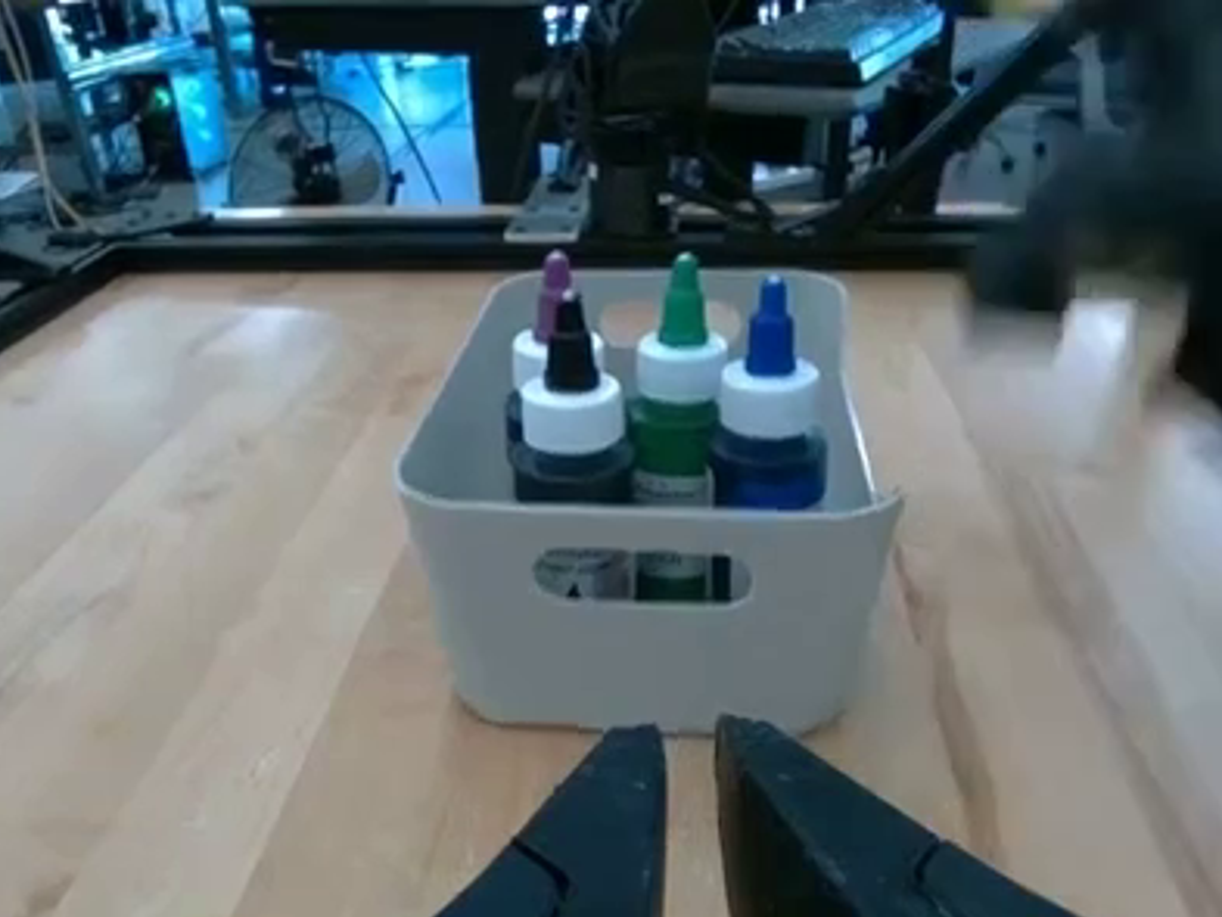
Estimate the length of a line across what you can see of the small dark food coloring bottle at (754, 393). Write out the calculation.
Real size: about 2.6 cm
Endpoints: (719, 393), (816, 393)
Size in the image = 816 - 719 = 97 px
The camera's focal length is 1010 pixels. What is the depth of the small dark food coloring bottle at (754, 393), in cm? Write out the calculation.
Distance from the camera = focal length * real size / size in the image = 1010 * 2.6 / 97 = 27.1 cm
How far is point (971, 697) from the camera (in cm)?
30.6
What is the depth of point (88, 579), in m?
0.382
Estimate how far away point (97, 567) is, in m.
0.391
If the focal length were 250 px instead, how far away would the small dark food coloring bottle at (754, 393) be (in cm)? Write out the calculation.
Distance from the camera = focal length * real size / size in the image = 250 * 2.6 / 97 = 6.7 cm
